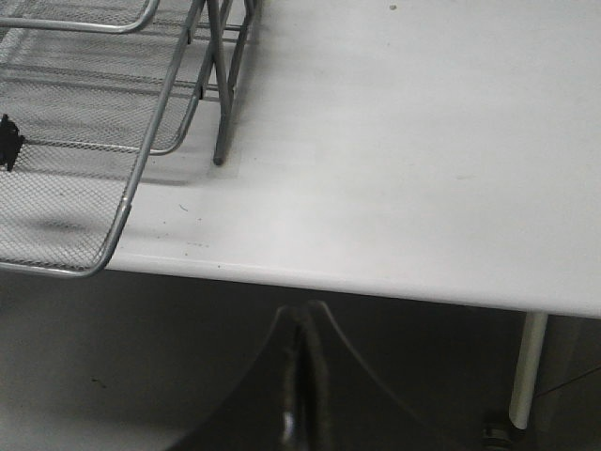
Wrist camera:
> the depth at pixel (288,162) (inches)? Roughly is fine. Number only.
18
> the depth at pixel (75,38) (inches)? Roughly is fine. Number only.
21
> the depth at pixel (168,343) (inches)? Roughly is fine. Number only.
42
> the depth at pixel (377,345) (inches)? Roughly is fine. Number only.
40
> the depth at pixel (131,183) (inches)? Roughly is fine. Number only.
12
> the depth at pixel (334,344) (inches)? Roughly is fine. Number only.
4
